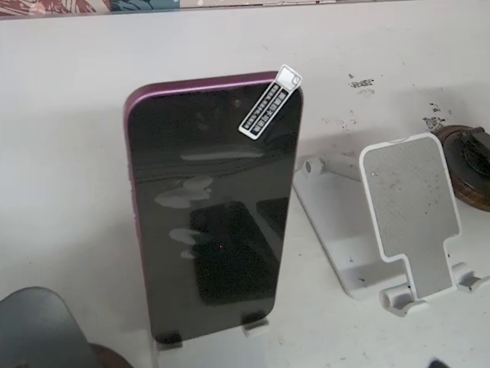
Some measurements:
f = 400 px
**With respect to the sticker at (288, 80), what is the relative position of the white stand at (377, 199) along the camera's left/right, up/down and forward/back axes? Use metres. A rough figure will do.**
Right 0.07 m / down 0.05 m / forward 0.09 m.

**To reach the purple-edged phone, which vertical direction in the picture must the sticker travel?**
Down.

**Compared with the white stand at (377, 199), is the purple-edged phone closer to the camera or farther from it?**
Closer.

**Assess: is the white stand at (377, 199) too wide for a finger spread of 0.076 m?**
Yes.

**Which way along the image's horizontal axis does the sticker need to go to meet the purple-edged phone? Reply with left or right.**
Left.

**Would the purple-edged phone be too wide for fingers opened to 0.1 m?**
No.

